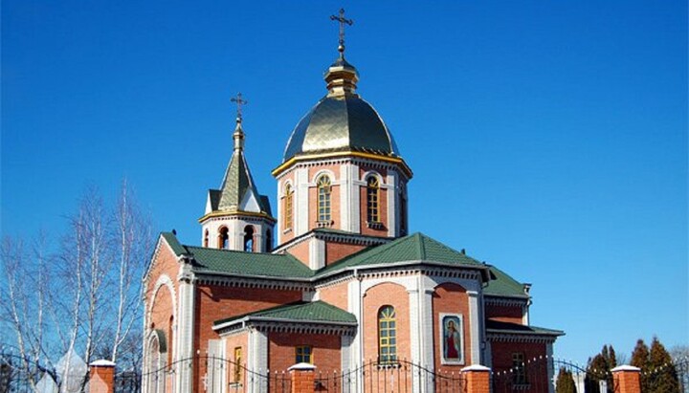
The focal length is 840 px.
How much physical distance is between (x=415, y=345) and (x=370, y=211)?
631cm

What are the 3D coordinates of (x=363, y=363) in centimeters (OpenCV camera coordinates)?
(48, 433, 2169)

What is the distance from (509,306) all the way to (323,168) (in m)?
7.71

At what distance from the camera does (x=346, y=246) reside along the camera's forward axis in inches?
1018

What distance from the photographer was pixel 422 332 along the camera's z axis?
69.7ft

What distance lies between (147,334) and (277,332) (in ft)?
18.9

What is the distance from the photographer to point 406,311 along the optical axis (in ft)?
70.8

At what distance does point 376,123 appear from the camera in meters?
27.8

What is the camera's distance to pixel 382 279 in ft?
72.6

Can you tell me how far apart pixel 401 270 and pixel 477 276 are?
223 centimetres

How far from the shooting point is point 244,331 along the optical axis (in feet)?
70.7

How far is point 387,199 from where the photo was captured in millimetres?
26656

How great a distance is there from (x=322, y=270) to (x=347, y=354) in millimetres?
3581

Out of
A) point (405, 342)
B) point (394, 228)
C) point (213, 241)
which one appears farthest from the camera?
point (213, 241)

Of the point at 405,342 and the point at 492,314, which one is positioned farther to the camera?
the point at 492,314

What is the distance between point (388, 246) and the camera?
23.4 m

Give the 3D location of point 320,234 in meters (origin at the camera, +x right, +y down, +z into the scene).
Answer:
(-0.74, 1.17, 25.56)

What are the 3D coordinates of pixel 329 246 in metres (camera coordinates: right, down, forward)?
(-0.45, 1.52, 25.66)

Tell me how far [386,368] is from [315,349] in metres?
1.90

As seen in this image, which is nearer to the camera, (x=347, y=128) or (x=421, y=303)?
(x=421, y=303)

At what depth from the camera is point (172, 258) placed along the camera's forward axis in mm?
24375

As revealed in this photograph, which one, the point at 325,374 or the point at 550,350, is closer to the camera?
the point at 325,374

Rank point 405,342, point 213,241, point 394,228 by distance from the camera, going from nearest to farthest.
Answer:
point 405,342 → point 394,228 → point 213,241
